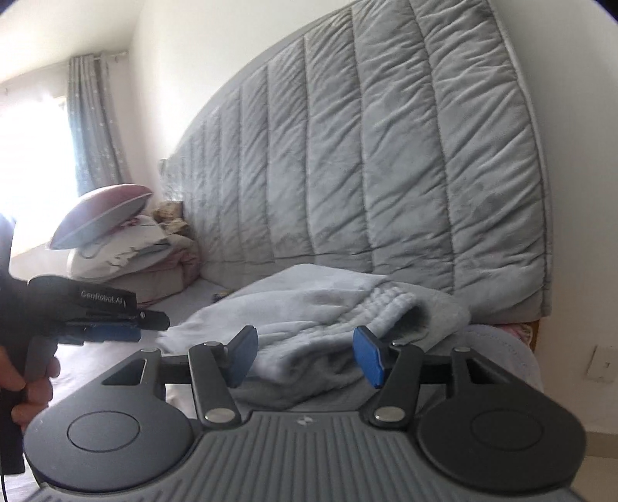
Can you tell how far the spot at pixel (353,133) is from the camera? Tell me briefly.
0.428 metres.
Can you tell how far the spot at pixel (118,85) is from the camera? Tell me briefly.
1.925 metres.
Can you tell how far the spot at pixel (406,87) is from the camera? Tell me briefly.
0.343 metres.
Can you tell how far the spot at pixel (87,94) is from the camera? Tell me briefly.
1.707 metres.
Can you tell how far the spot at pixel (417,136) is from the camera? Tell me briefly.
0.343 metres.
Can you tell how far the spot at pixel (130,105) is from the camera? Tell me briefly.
2.047 metres.
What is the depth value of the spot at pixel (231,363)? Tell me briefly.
I'd estimate 0.089 metres.
